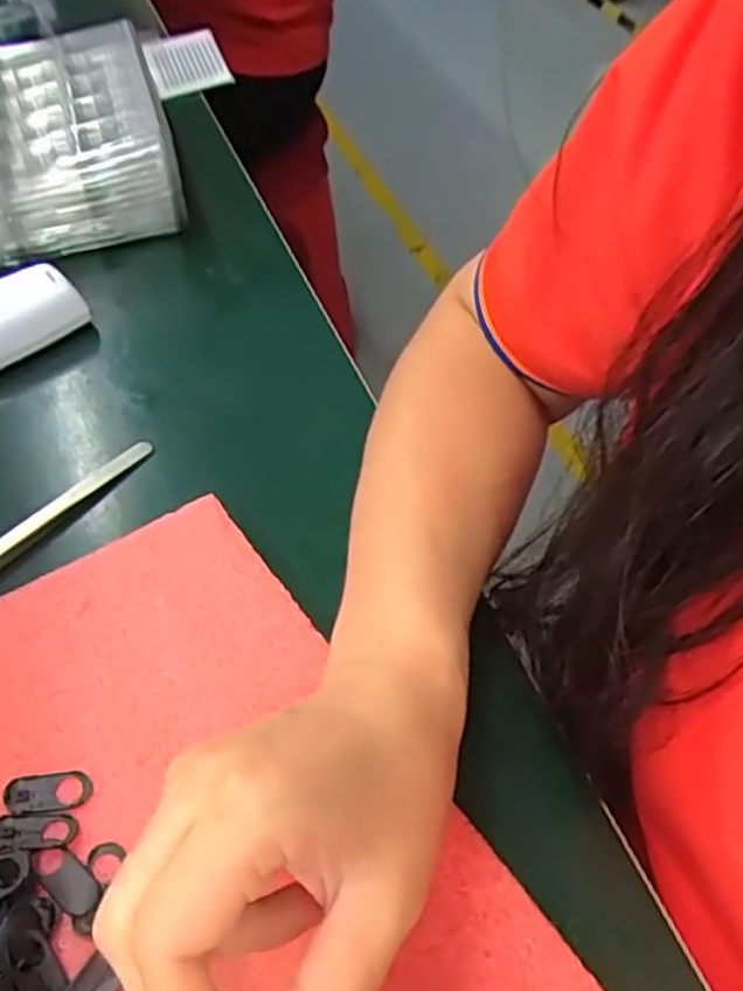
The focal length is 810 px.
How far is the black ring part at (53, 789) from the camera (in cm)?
29.7
